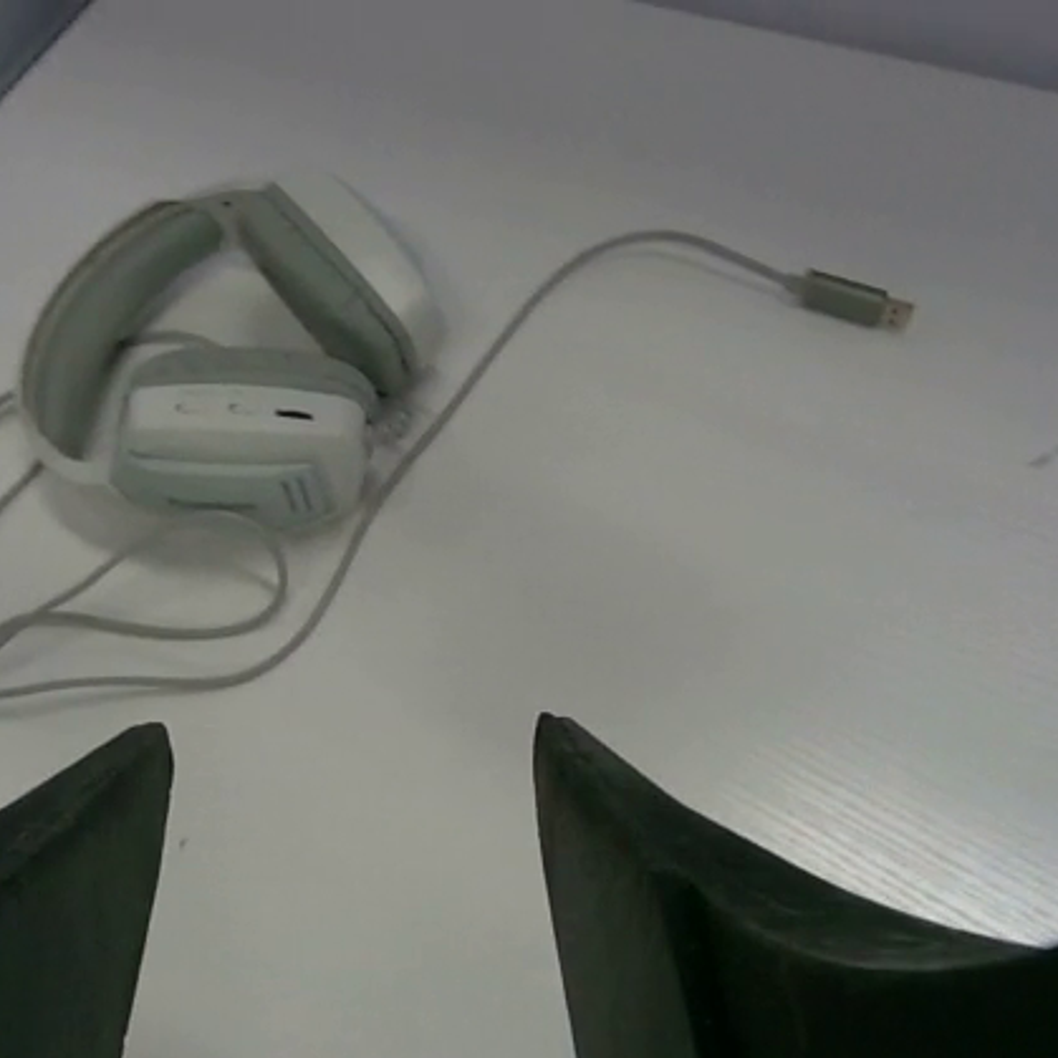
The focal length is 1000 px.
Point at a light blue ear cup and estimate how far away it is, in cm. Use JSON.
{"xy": [306, 266], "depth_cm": 41.4}
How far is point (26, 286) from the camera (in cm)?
57.6
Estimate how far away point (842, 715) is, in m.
0.373
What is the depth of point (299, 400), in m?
0.392
